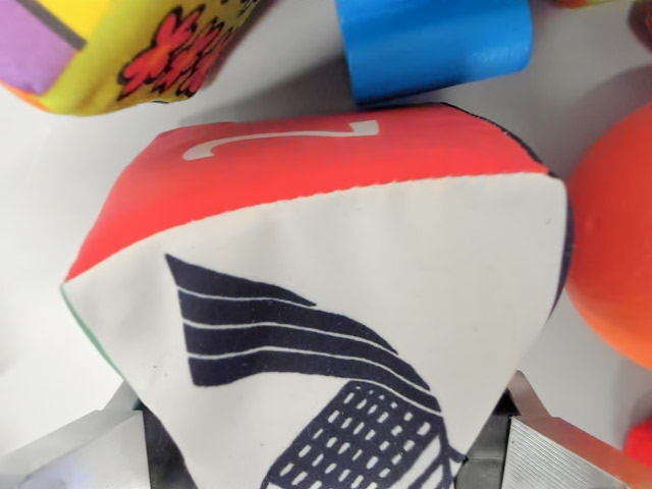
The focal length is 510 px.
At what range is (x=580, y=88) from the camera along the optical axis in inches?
5.83

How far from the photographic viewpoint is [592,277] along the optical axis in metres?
0.119

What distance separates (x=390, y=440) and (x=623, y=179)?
75mm

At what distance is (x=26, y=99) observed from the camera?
0.244ft

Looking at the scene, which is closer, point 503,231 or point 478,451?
point 503,231

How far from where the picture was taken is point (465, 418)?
8.0 cm

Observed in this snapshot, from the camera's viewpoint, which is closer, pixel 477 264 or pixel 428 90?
pixel 477 264

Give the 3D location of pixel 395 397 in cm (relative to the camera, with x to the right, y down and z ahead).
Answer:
(0.9, 2.3, 7.8)

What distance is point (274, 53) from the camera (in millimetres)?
145

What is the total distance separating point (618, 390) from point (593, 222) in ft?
0.295

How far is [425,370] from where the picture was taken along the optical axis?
76 millimetres

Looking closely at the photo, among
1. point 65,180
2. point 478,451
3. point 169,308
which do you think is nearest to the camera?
point 169,308

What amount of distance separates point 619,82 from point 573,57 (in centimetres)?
1.6

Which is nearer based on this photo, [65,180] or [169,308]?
[169,308]

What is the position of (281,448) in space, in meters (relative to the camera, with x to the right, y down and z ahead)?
(-0.008, 0.031, 0.079)

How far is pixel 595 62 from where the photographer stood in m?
0.146

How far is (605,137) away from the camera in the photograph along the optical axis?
0.126 meters

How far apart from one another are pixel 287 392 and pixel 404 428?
1.9 centimetres

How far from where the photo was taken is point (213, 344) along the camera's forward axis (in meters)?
0.069

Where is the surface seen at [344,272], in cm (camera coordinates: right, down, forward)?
(0.2, 0.3, 6.8)

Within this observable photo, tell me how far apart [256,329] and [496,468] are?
0.178ft

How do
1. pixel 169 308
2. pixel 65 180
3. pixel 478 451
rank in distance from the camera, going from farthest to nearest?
pixel 65 180 → pixel 478 451 → pixel 169 308
